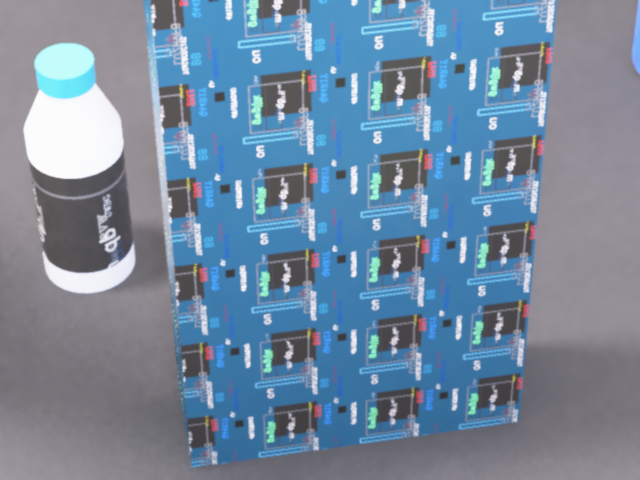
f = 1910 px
the depth at the spot at pixel 118,290? I need it in centimetres. Round it. Answer in a sentence. Answer: The distance from the camera to the spot at pixel 118,290 comes out to 106 cm.
distance from camera to the spot at pixel 465,353? I need it in centimetres. Round it. Answer in a sentence. Answer: The z-distance from the camera to the spot at pixel 465,353 is 95 cm.
Tell me how far into the scene the bottle seen at 78,174 sits, measured from the camera. I need it in centimetres. Round it. Answer in a sentence. Answer: The range from the camera to the bottle seen at 78,174 is 100 cm.
Are the camera and the spot at pixel 127,137 more than 300 cm apart? (yes/no) Answer: No
distance from the spot at pixel 300,298 to the bottle seen at 78,174? I need it in centimetres. Round it. Answer in a sentence. Answer: A string stretched from the spot at pixel 300,298 to the bottle seen at 78,174 would measure 17 cm.
depth from camera for the spot at pixel 211,369
I need it in centimetres. Round it. Answer in a sentence. Answer: Looking through the camera, the spot at pixel 211,369 is about 92 cm away.
